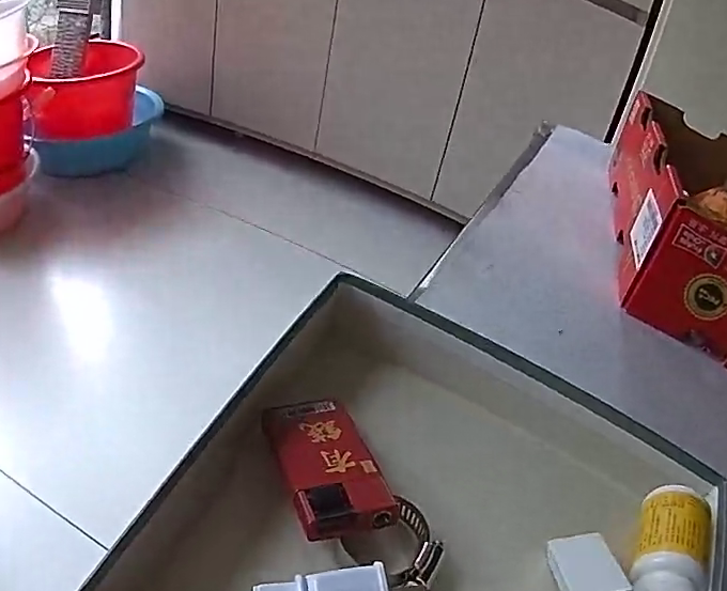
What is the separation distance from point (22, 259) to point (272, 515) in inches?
43.13

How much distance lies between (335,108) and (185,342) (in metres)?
0.647

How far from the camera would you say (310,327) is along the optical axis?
0.913 feet

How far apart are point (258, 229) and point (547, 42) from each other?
2.251 ft

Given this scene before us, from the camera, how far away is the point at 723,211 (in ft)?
1.711

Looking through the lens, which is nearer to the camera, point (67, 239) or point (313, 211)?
point (67, 239)

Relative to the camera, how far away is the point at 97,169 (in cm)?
137.5

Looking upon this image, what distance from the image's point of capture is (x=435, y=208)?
1433 mm

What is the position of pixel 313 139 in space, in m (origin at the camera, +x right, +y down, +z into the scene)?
(-0.099, -0.357, 1.468)

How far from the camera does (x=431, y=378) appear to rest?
305 millimetres

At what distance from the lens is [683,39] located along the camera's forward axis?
894 mm

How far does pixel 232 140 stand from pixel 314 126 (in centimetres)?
26.3

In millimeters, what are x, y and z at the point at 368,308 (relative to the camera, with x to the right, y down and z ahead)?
(2, 6, 300)

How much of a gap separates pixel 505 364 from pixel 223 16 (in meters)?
1.328

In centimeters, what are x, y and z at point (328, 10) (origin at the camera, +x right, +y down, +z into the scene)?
(-4.1, -59.6, 127.6)

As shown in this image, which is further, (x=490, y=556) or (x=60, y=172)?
(x=60, y=172)

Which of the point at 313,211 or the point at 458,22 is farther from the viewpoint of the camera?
the point at 313,211

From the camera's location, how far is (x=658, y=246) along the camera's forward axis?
0.382 m

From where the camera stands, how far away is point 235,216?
1.350 metres

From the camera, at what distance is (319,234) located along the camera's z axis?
4.449 ft

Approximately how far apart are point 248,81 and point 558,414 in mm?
1335

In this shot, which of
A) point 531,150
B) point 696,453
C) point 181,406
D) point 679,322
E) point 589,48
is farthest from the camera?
point 589,48

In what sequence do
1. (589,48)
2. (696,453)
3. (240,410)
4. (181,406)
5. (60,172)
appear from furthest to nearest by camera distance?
(60,172), (589,48), (181,406), (696,453), (240,410)
